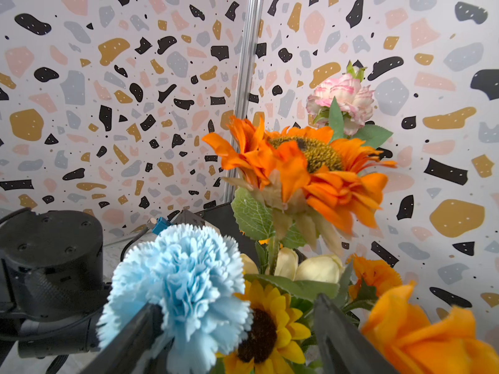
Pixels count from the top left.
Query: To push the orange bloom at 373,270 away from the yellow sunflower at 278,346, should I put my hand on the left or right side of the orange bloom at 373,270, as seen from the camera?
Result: Left
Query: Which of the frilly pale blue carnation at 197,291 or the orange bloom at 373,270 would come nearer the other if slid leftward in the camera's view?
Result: The orange bloom
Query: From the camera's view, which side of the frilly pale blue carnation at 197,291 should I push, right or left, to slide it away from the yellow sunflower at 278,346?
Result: Right
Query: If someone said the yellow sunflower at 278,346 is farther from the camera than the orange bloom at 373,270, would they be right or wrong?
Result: Wrong
